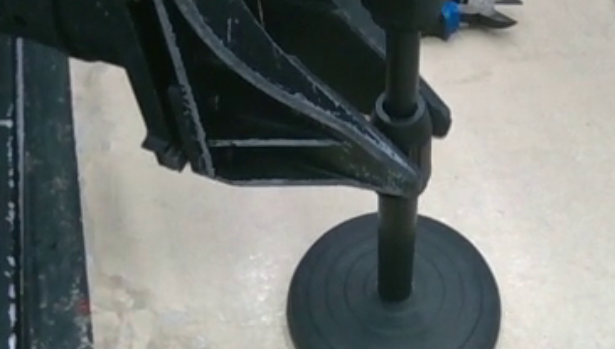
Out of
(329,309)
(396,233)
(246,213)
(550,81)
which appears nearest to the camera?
(396,233)

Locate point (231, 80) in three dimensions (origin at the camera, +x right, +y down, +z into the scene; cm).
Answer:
(-2.6, -3.2, 25.4)

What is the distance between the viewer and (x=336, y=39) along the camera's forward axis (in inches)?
10.45

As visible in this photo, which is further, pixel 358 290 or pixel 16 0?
pixel 358 290

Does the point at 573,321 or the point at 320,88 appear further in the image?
the point at 573,321

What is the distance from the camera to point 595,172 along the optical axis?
1.418ft

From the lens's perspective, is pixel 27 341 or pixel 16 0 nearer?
pixel 16 0

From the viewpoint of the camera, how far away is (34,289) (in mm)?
406

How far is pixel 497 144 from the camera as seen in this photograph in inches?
17.69

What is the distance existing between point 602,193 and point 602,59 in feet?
0.380

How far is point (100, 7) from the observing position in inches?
9.85

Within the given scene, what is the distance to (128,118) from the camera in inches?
18.97

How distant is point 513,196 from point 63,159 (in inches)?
10.97

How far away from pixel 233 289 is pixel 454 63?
8.66 inches

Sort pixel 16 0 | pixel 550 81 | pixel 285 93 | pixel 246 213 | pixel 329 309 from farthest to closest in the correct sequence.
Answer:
pixel 550 81 > pixel 246 213 > pixel 329 309 > pixel 16 0 > pixel 285 93

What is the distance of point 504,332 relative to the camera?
0.371 meters

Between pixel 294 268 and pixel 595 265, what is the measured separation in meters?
0.164

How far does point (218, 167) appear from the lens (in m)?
0.280

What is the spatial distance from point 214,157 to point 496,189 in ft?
0.693

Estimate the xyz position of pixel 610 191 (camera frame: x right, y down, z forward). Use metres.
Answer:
(0.177, 0.010, 0.422)

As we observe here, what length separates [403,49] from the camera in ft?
0.776

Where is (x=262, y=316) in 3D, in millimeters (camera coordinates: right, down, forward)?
(-24, 75, 385)

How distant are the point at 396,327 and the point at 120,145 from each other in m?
0.218
